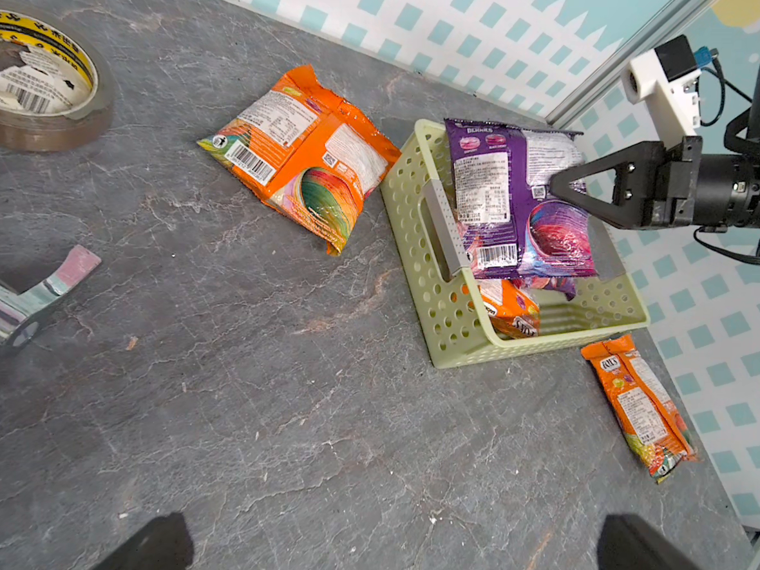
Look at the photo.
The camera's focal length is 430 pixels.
Q1. Judging by the camera view, is the tape roll seen at column 17, row 129 farther away than 20 centimetres from the gripper's fingertips, straight-line?
A: Yes
B: No
A1. A

Q2. If the robot picked up the purple bag seen at column 524, row 232, which horizontal direction would it need to carry it to reach the tape roll seen at column 17, row 129?
A: right
B: left
A2. B

Q3. For the tape roll seen at column 17, row 129 to reach the purple bag seen at column 524, row 232, which depth direction relative to the camera is needed: farther or closer?
A: farther
B: closer
A3. A

Q4. Starting at the tape roll seen at column 17, row 129 in the picture, would you move down or up to reach the purple bag seen at column 524, row 232?
A: up
B: down
A4. B

